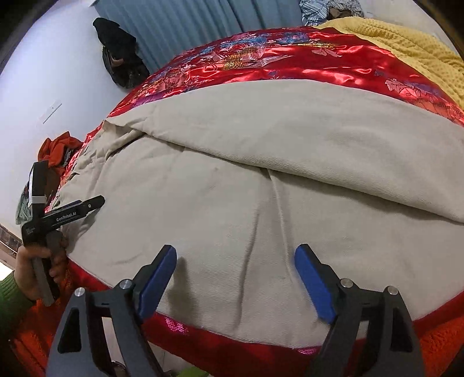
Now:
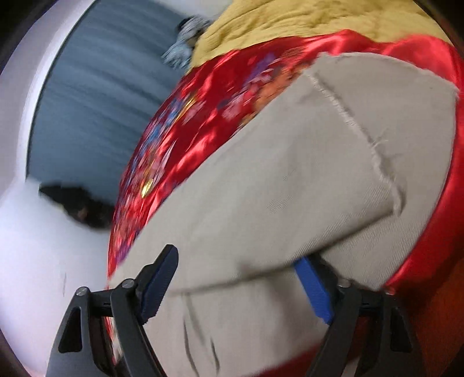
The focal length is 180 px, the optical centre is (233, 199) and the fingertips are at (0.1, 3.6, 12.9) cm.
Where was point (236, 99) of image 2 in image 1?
[398, 84]
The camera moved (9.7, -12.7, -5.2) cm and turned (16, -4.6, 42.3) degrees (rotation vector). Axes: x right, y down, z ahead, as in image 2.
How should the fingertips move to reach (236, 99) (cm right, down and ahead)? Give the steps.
In image 1: (398, 84)
Lens distortion: too large to triangulate
Depth ≈ 26.1 cm
Right of the camera ≈ 0.5 cm
Down from the camera ≈ -16.5 cm
From the fingertips = (right, down, depth) - fingertips = (0.5, -16.5, 26.1) - (0.1, 3.6, 12.9) = (0.4, -20.1, 13.2) cm
Between the fingers? no
